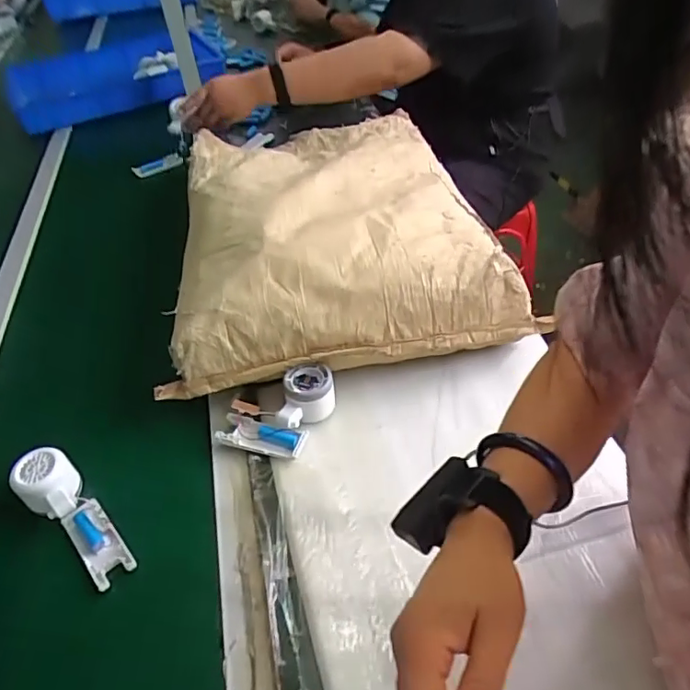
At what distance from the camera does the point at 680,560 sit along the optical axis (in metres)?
0.293

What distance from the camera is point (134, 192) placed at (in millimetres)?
1090

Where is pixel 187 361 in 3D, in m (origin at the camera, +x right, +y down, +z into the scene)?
(-0.183, 0.019, 0.645)

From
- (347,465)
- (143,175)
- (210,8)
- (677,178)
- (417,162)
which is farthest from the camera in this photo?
(210,8)

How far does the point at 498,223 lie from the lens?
1.379m

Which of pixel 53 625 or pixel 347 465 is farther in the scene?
pixel 53 625

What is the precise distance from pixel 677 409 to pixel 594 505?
1.056 feet

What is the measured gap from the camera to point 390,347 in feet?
2.191

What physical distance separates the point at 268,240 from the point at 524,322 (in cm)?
33.9

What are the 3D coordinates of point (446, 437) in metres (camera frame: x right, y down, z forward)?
(0.121, 0.110, 0.659)

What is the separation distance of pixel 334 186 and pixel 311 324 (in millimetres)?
274

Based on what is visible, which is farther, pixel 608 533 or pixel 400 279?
pixel 400 279

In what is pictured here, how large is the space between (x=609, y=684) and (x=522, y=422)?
0.276m

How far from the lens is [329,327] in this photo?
2.124ft

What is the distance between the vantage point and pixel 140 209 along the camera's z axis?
1031mm

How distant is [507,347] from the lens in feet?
2.400

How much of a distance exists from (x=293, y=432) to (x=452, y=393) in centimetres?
20.7

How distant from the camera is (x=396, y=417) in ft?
2.182

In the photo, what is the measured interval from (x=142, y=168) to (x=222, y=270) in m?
0.571

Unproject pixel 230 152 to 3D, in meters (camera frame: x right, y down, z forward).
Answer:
(-0.213, -0.359, 1.034)

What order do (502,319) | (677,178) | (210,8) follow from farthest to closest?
1. (210,8)
2. (502,319)
3. (677,178)

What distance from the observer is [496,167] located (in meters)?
1.295

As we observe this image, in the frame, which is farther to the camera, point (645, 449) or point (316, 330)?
point (316, 330)
